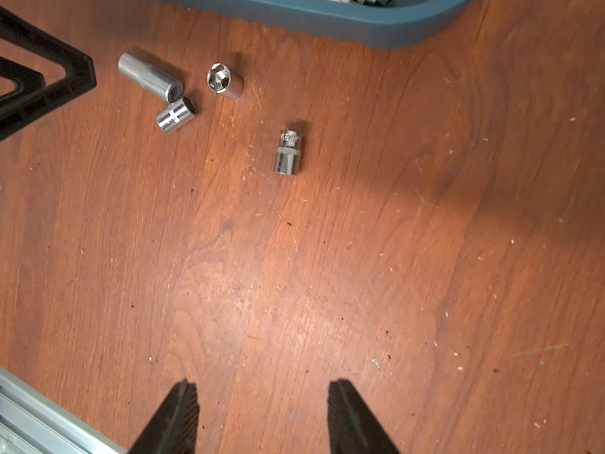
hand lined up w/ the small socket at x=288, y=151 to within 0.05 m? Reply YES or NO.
YES.

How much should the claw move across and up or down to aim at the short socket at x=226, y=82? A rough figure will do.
0.03 m to the left and 0.07 m up should do it.

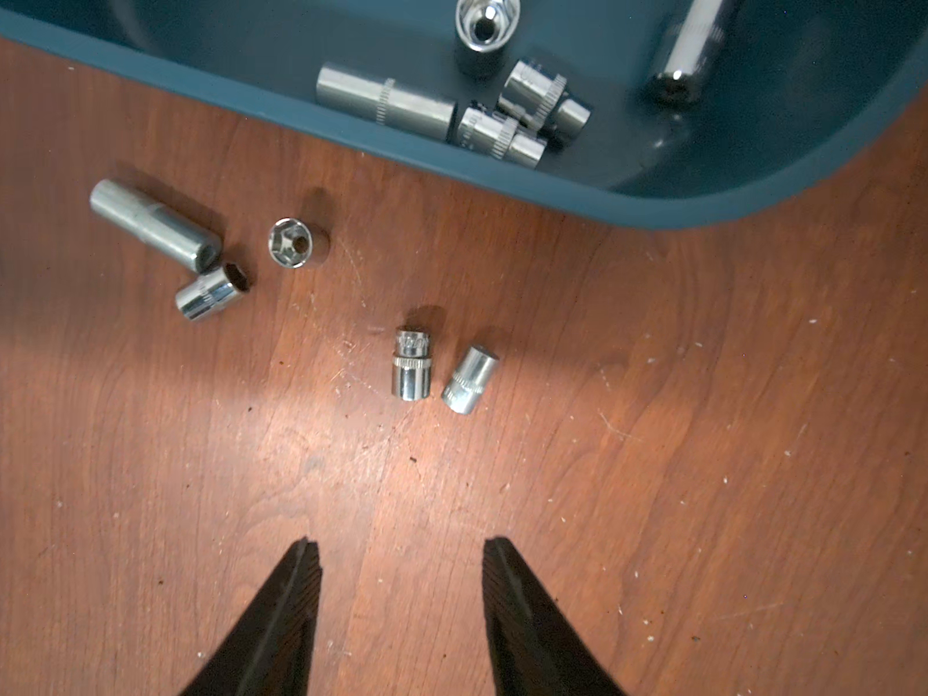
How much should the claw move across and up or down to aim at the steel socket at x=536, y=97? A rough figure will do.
0.04 m to the right and 0.10 m up should do it.

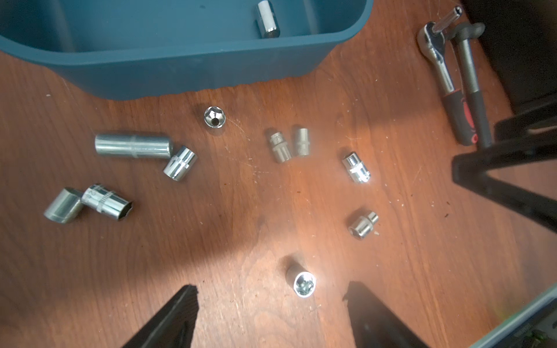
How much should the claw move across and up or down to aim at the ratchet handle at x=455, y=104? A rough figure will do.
0.22 m to the right and 0.05 m up should do it.

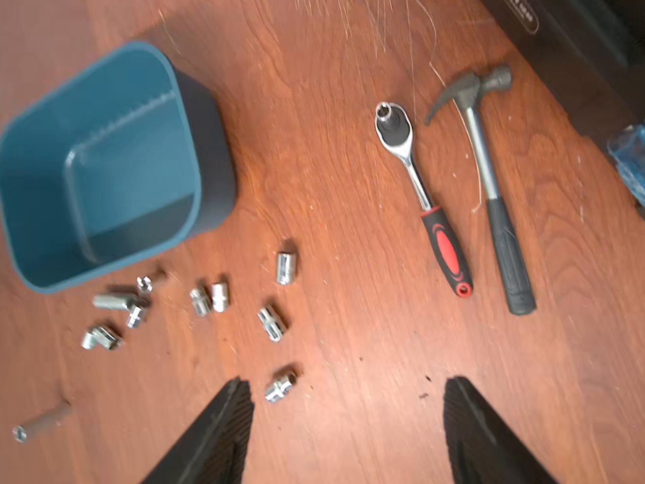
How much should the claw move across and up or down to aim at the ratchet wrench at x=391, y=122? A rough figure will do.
0.03 m to the right and 0.04 m up should do it.

